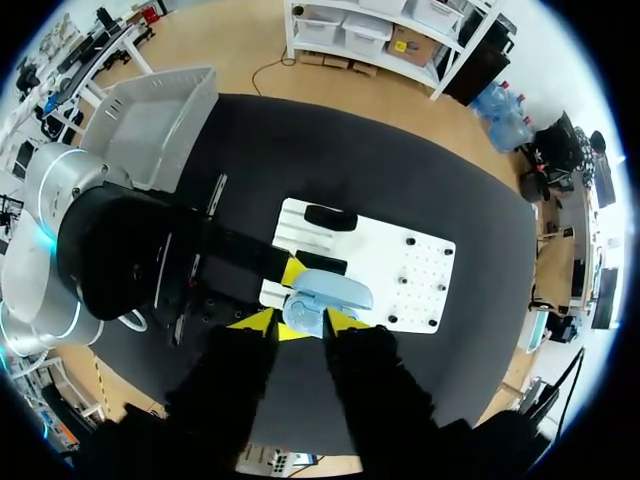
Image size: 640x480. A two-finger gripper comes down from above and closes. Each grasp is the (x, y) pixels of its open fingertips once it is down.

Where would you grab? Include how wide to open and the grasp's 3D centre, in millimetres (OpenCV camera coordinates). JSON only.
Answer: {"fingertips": [[324, 237], [332, 204]], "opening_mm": 48, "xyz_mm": [29, -17, 291]}

